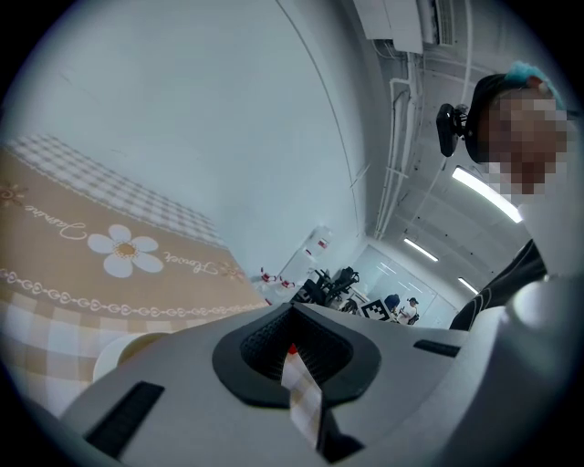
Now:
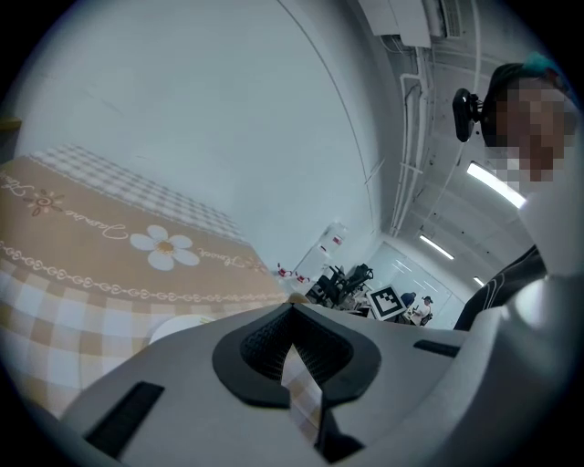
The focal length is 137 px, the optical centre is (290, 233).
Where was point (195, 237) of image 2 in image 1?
[163, 239]
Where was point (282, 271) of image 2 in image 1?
[265, 276]
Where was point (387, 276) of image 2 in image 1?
[372, 279]
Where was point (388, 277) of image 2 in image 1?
[373, 280]
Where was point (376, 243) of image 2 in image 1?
[361, 247]
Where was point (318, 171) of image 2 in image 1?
[304, 173]
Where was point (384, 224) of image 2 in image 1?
[369, 228]
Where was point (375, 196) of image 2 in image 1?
[360, 200]
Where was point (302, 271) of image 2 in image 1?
[287, 275]
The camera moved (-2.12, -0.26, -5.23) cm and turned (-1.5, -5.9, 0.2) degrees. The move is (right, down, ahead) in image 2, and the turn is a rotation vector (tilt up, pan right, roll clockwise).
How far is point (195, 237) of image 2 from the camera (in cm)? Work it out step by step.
Same point in image 1: (163, 239)
Lens distortion: too large to triangulate
Estimated depth: about 41.4 cm
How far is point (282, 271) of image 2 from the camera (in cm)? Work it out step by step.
Same point in image 1: (265, 276)
Lens distortion: small
Corrected for the turn = (265, 276) rotated by (1.5, 5.9, -0.2) degrees = (280, 272)
Disparity in x = 280 - 282 = -2 px, too small to triangulate
Estimated depth: about 134.7 cm
